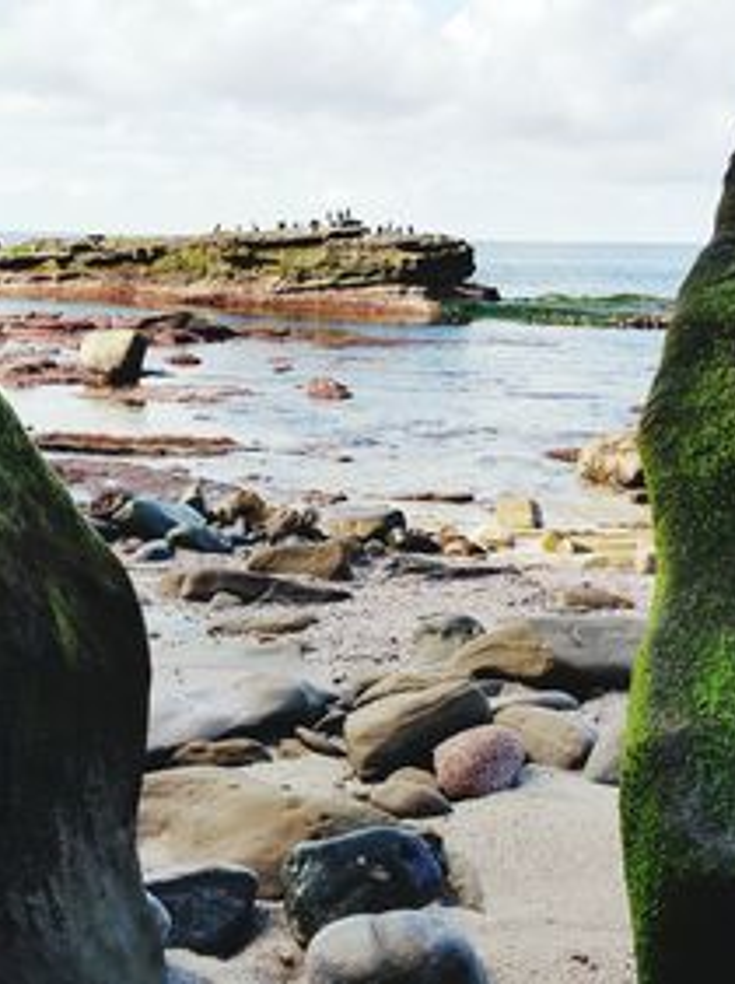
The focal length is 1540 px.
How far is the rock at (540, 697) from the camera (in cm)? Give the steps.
Opposite edges: (490, 703), (580, 701)
Physical size ~ 31.5 cm
Size in the image = sqrt((580 - 490)**2 + (703 - 701)**2) = 90 px
Distance from the camera = focal length * physical size / size in the image = 1540 * 31.5 / 90 = 539.0 cm
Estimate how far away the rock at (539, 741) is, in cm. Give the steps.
Opposite edges: (493, 721), (596, 741)
Physical size ~ 32.4 cm
Size in the image = sqrt((596 - 493)**2 + (741 - 721)**2) = 105 px
Distance from the camera = focal length * physical size / size in the image = 1540 * 32.4 / 105 = 475.2 cm
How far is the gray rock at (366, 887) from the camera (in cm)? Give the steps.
Opposite edges: (283, 898), (444, 851)
Physical size ~ 37.0 cm
Size in the image = sqrt((444 - 283)**2 + (898 - 851)**2) = 168 px
Distance from the camera = focal length * physical size / size in the image = 1540 * 37.0 / 168 = 339.2 cm
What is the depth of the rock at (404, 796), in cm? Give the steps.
Opposite edges: (367, 800), (449, 802)
Physical size ~ 22.5 cm
Size in the image = sqrt((449 - 367)**2 + (802 - 800)**2) = 82 px
Distance from the camera = focal length * physical size / size in the image = 1540 * 22.5 / 82 = 422.6 cm
